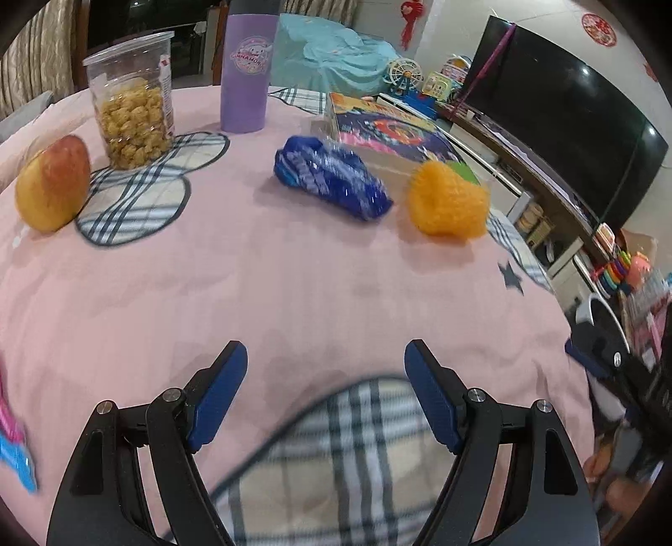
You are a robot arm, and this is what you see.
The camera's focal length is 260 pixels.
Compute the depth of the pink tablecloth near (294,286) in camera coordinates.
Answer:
Approximately 0.166 metres
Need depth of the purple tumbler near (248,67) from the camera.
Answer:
Approximately 0.220 metres
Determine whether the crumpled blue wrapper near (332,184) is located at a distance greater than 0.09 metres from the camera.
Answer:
Yes
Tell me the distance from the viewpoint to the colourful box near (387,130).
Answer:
Approximately 0.263 metres
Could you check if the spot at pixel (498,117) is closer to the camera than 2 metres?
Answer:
Yes
